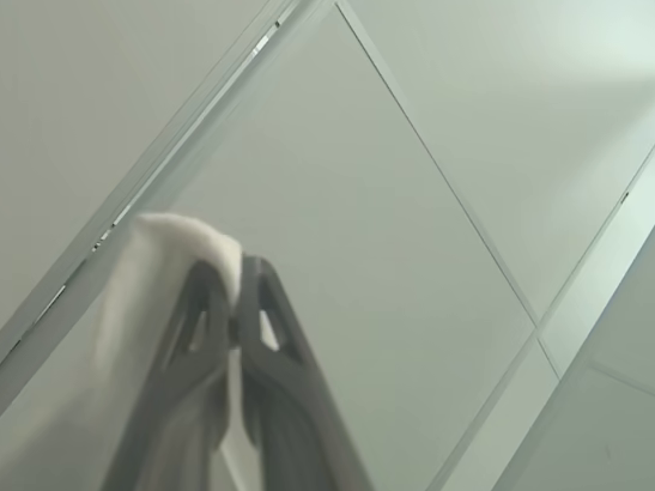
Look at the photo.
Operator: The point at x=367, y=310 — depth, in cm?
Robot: About 99.6cm.
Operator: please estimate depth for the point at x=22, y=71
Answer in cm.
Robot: About 52.4cm.
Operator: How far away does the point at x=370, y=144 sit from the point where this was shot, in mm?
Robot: About 882mm.
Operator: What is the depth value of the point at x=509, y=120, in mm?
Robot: About 1083mm.
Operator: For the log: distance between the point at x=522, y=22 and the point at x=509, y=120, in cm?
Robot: About 16.8cm.
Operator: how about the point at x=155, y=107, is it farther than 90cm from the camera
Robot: No.
